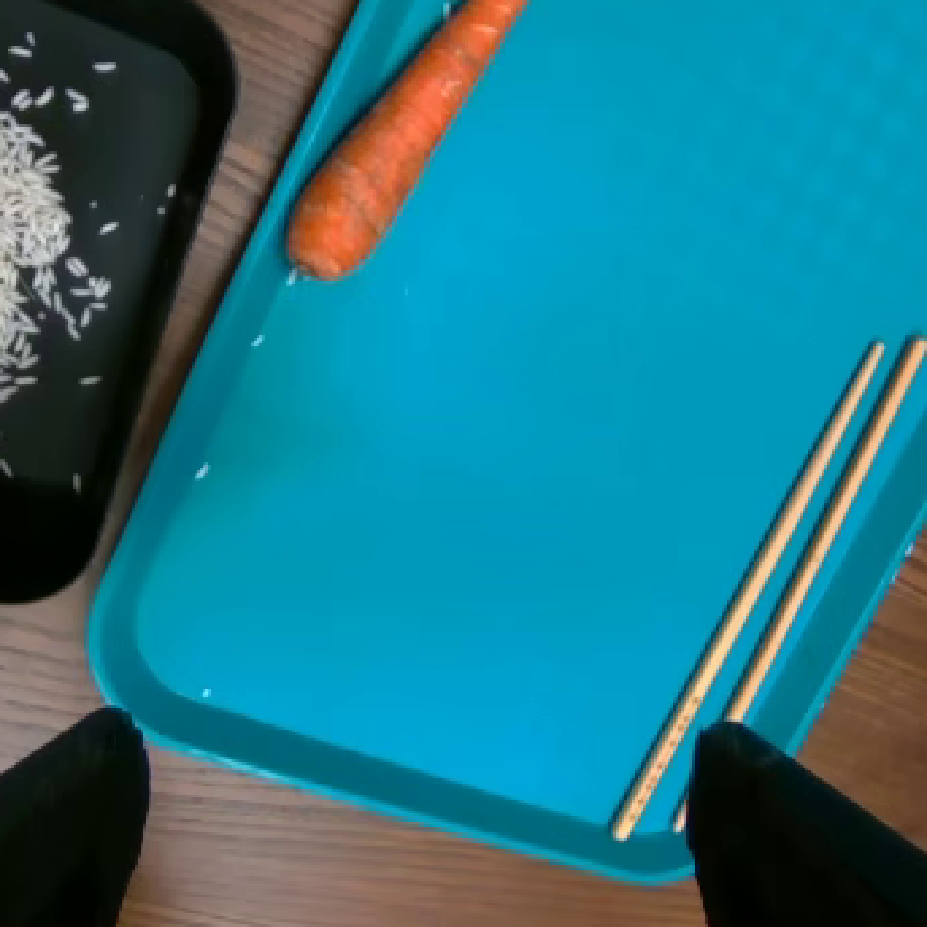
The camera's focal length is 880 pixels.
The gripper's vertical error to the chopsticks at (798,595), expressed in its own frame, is 6.2 inches down.
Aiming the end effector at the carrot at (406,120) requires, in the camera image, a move up.
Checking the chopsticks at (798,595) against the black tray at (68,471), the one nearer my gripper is the black tray.
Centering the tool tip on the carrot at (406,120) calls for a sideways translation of 0.2 inches to the left.
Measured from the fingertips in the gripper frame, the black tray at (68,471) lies 4.7 inches to the left, 2.6 inches down and 7.6 inches forward.
